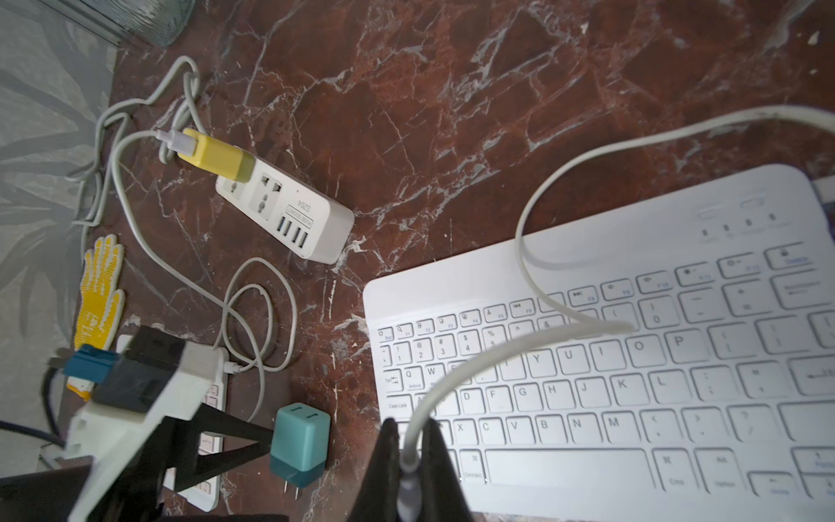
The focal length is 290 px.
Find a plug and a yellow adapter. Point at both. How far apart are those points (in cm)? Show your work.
Plug: at (302, 423), depth ≈ 22.8 cm
Yellow adapter: at (215, 156), depth ≈ 24.8 cm
Offset across the image ≈ 21.5 cm
Depth offset = 24.8 − 22.8 = 2.0 cm
Total distance = √(offset across the image² + depth offset²) = √(21.5² + 2.0²) = 21.6 cm
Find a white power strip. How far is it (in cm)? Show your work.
Location: (305, 220)
Edges: (269, 232), (298, 181)
Span in pixels = √((298 − 269)² + (232 − 181)²) = 59 px
Real span ≈ 5.0 cm
Depth = focal length × real span ÷ span in pixels = 290 × 5.0 ÷ 59 = 24.6 cm
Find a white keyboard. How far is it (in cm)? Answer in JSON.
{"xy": [676, 421], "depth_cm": 14.5}
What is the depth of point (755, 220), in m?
0.140
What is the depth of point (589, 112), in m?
0.181
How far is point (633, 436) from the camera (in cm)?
15.2
